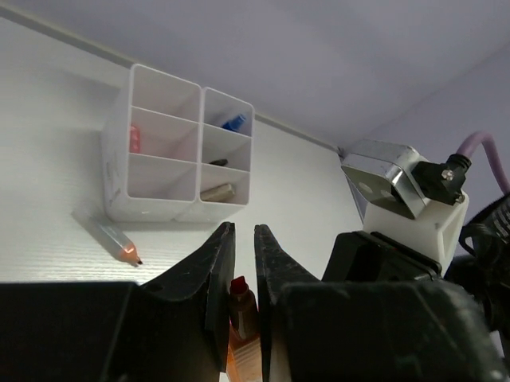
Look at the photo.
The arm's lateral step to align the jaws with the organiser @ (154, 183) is 5.3 inches left.
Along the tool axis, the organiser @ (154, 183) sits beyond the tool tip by 7.9 inches.
